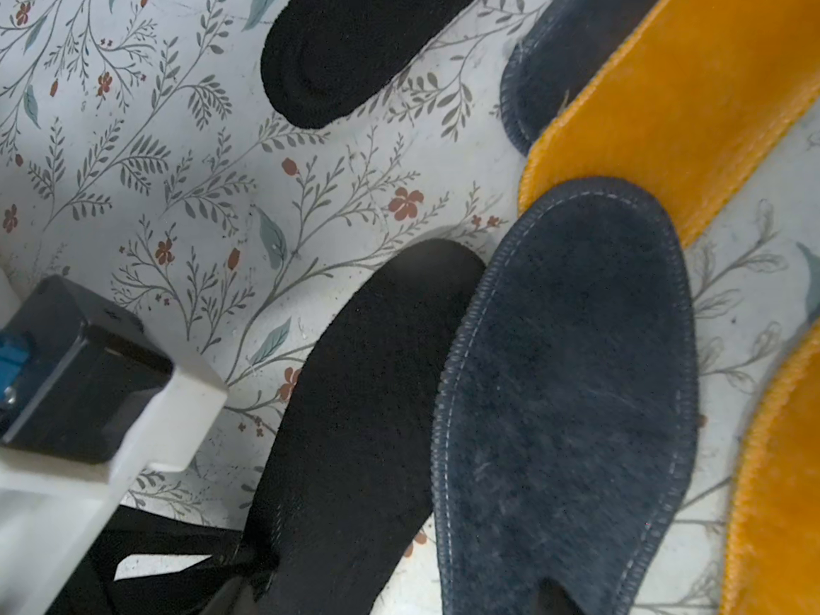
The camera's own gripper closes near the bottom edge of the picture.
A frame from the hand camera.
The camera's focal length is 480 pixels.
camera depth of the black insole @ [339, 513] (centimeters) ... 19
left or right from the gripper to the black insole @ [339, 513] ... left
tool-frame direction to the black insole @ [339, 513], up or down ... down
